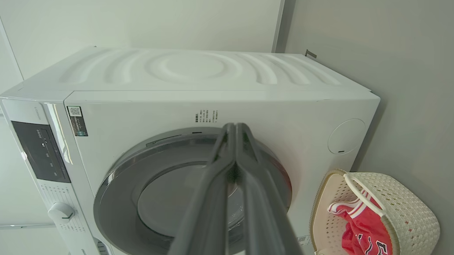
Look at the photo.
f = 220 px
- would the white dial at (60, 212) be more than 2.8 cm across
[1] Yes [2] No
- [1] Yes
